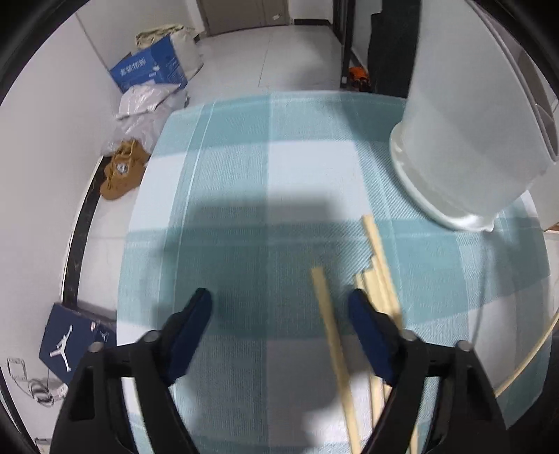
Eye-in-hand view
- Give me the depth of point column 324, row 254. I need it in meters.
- I'd say 0.127 m.
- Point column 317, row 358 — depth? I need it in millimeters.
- The depth is 106 mm.
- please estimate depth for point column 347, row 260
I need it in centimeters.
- About 12.4 cm.
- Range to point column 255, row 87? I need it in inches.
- Roughly 33.1 in.
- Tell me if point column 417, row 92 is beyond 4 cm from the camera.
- yes
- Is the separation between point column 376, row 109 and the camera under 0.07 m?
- no
